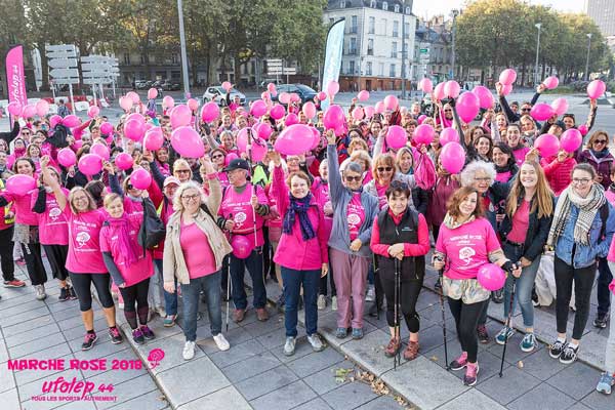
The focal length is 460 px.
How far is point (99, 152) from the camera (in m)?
5.484
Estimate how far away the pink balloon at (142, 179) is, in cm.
448.8
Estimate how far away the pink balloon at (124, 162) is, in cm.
498.0
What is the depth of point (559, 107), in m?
7.184
